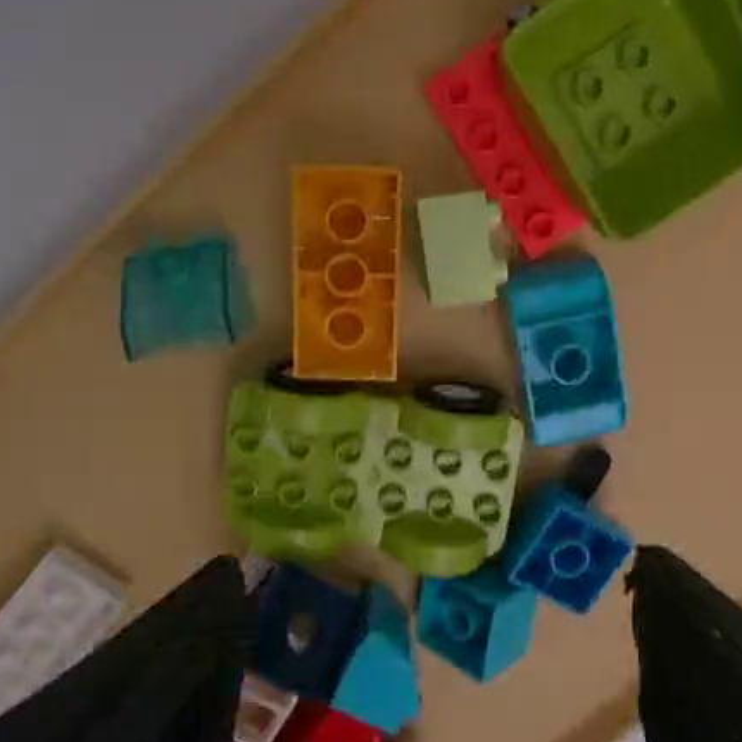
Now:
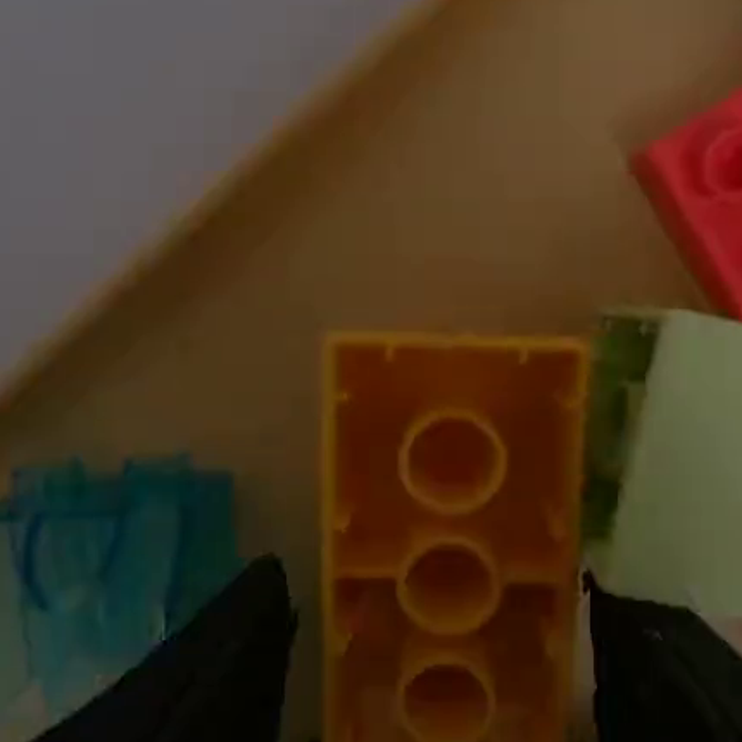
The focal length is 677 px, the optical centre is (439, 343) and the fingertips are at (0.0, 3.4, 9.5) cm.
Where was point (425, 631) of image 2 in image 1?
[336, 296]
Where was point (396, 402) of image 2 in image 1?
[323, 197]
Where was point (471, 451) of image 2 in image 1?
[356, 217]
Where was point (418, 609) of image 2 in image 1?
[333, 286]
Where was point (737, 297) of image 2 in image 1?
[464, 151]
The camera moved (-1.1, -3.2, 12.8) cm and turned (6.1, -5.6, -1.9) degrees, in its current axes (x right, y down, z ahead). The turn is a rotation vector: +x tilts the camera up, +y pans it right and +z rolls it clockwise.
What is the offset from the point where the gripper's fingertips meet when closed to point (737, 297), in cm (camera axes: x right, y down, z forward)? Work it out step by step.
Same point in image 1: (464, 151)
Lens distortion: small
With the camera's turn undone = (464, 151) rotated by (-6.1, 5.6, 1.9) degrees = (534, 228)
Parallax in x = 534 − 737 = -203 px
Pixels from centre = 534 − 439 = 95 px
Depth = (focal length × move right − pixels from centre × move ahead) / parallax = (677 × (-1.1) − 95 × 12.8) / (-203) = (-744.7 − 1216) / (-203) = -1960.7 / (-203) = 9.7 cm
Right of the camera = (x − centre x) × depth / focal length = (737 − 439) × 9.7 / 677 = 4.3 cm
Down from the camera = (y − centre y) × depth / focal length = (297 − 343) × 9.7 / 677 = -0.7 cm
From the fingertips = (right, down, depth) − fingertips = (4.3, -0.7, 9.7) − (0.0, 3.4, 9.5) = (4.3, -4.1, 0.2) cm
Would closing now pinch that exact spot? no
